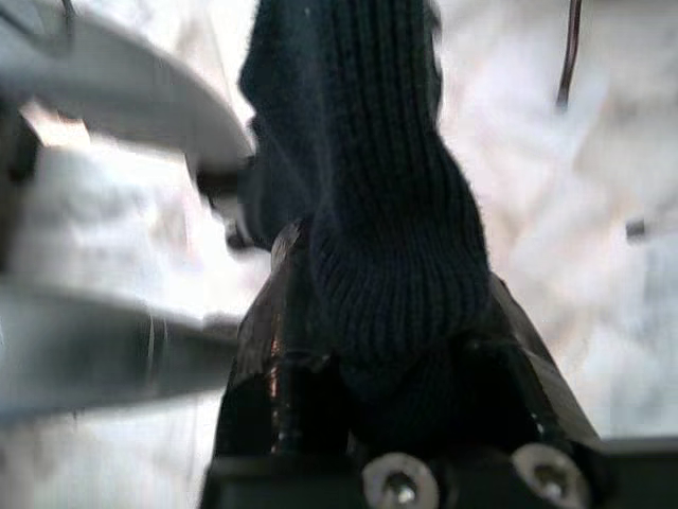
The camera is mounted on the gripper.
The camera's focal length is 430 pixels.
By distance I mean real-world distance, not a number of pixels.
Say how far point column 613, row 151 is from point column 157, row 250.
roughly 101.0 cm

Camera distance of point column 157, row 250?
roughly 94.0 cm

Is point column 171, row 326 more remote from the camera than point column 613, row 151?
no

the depth at point column 529, row 50?
roughly 101.2 cm

I'd like to know the distance between point column 144, row 457 and point column 177, row 475.
roughly 7.9 cm

Please tell me the depth of point column 177, row 475 as seen from the camera.
roughly 82.4 cm

So how far away from us is point column 144, row 457 in this picture?
roughly 84.2 cm

Estimate the distance between the camera and point column 672, row 325.
roughly 80.4 cm

